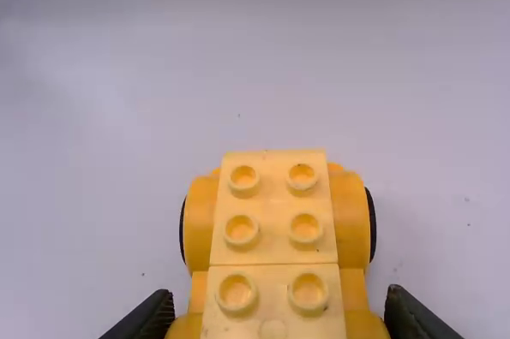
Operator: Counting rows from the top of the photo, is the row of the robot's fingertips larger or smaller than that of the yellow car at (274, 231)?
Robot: larger
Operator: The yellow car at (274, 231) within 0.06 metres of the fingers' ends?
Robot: yes
